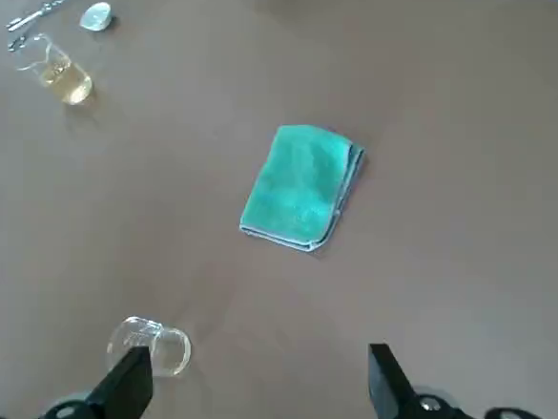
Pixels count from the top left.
What is the distance between the camera and pixel column 48, row 347?
A. 73.9cm
B. 32.4cm
C. 48.9cm
D. 111.8cm

C.

Please report the distance between the lens and pixel column 96, row 80.
A. 121.5cm
B. 40.5cm
C. 23.4cm
D. 70.2cm

D.

How long would a straight line from pixel column 96, row 80 to pixel column 207, row 255 be?
A. 22.3cm
B. 45.9cm
C. 94.1cm
D. 193.2cm

B.

If I'm looking through this camera, how far away is pixel column 456, row 159?
A. 136.1cm
B. 248.5cm
C. 74.6cm
D. 40.8cm

D.

